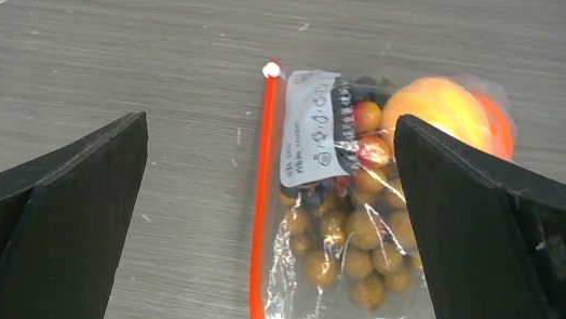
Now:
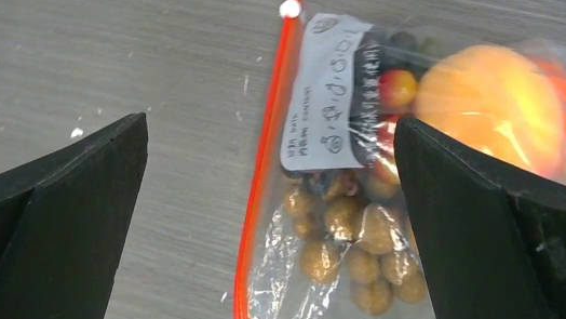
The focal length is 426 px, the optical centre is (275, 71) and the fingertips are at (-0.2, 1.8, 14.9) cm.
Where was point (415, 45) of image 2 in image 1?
[375, 84]
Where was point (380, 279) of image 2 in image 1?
[373, 272]
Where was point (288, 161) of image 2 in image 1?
[288, 180]
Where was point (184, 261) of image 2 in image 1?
[192, 302]
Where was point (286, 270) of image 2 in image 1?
[292, 278]
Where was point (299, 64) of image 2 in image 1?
[286, 109]
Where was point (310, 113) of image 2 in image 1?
[301, 139]
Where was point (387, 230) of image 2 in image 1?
[374, 224]
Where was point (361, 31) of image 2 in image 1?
[333, 77]
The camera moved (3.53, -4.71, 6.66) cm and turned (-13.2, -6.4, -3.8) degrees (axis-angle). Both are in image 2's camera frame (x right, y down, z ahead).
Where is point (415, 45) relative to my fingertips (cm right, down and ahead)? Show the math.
In image 1: (375, 84)
Lens distortion: small
With the camera's turn undone = (375, 84) rotated by (13.2, 6.4, 3.8) degrees = (432, -8)
Parallax in y = -8 - 45 = -53 px
Pixels from centre = -8 - 71 = -79 px
Depth = (focal length × move down - pixels from centre × move ahead) / parallax = (426 × (-4.71) - (-79) × 6.66) / (-53) = (-2006.46 - (-526.14)) / (-53) = -1480.32 / (-53) = 27.9 cm
Right of the camera = (x - centre x) × depth / focal length = (415 - 275) × 27.9 / 426 = 9.2 cm
Down from the camera = (y - centre y) × depth / focal length = (45 - 71) × 27.9 / 426 = -1.7 cm
From the fingertips = (right, down, depth) - fingertips = (9.2, -1.7, 27.9) - (-0.2, 1.8, 14.9) = (9.4, -3.5, 13.0) cm
Between the fingers? no
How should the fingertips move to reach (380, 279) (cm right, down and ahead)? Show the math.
In image 1: (373, 272)
Lens distortion: small
With the camera's turn undone = (373, 272) rotated by (13.2, 6.4, 3.8) degrees = (405, 173)
Parallax in y = 173 - 279 = -106 px
Pixels from centre = 173 - 71 = 102 px
Depth = (focal length × move down - pixels from centre × move ahead) / parallax = (426 × (-4.71) - 102 × 6.66) / (-106) = (-2006.46 - 679.32) / (-106) = -2685.78 / (-106) = 25.3 cm
Right of the camera ≈ 6.4 cm
Down from the camera ≈ 12.5 cm
From the fingertips = (right, down, depth) - fingertips = (6.4, 12.5, 25.3) - (-0.2, 1.8, 14.9) = (6.6, 10.7, 10.4) cm
Between the fingers? no
